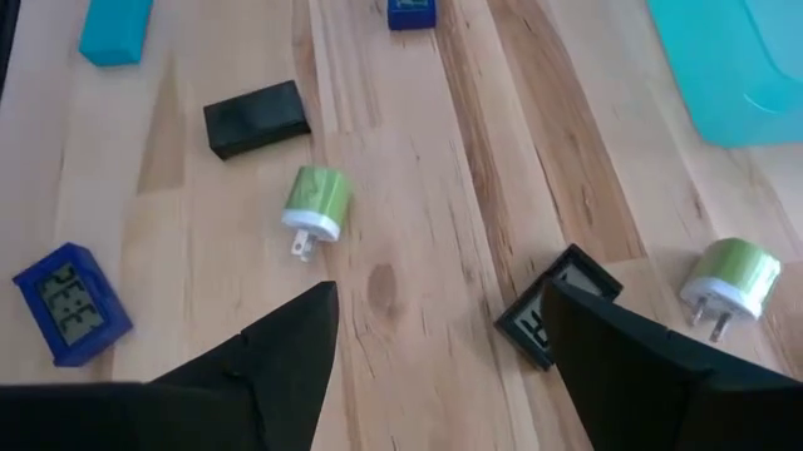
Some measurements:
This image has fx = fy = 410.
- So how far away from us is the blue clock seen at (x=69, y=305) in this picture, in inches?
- around 8.8 in
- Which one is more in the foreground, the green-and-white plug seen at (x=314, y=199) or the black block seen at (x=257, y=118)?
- the green-and-white plug
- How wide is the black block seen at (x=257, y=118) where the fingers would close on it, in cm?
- around 3.6 cm
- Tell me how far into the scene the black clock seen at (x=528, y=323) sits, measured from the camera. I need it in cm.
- around 21.1 cm
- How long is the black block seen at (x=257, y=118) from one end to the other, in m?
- around 0.063 m
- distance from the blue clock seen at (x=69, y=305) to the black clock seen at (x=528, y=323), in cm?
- around 25.3 cm
